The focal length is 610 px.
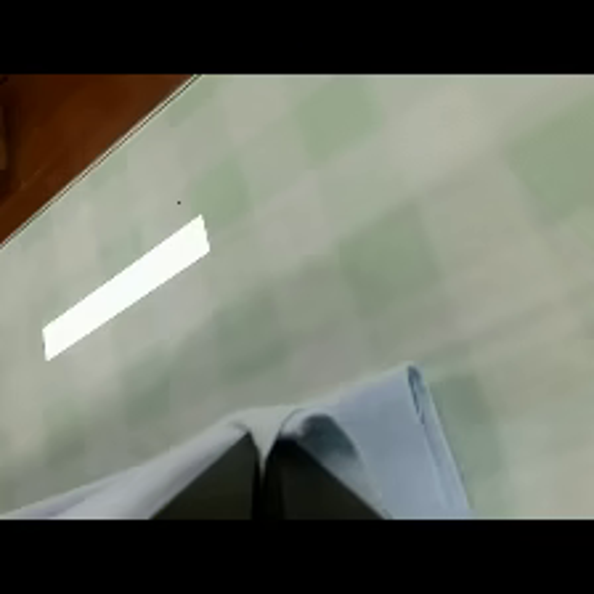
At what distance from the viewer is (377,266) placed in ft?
0.853

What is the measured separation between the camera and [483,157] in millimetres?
239

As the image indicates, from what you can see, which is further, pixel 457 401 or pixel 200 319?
pixel 200 319

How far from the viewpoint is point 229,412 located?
298mm

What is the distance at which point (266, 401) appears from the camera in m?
0.285

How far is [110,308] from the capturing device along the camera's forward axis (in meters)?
0.367

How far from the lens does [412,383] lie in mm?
241

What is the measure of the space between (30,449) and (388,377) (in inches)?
10.13

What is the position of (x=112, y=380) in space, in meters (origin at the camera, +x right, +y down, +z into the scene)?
(-0.085, 0.029, 0.356)

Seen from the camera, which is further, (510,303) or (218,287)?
(218,287)

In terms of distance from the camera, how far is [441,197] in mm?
247

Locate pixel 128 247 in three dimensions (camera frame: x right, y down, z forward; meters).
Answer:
(-0.077, -0.050, 0.365)

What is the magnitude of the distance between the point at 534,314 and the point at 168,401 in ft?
0.613

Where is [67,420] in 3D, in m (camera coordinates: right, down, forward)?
(-0.118, 0.056, 0.377)

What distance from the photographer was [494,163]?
0.773 feet

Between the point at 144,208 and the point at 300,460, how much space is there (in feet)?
0.775

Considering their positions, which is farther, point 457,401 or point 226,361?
point 226,361

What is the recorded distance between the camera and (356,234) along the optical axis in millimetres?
268

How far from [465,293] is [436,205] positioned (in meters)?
0.040

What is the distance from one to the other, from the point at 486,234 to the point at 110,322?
0.223 m

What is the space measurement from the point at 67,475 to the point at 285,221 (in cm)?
20.5
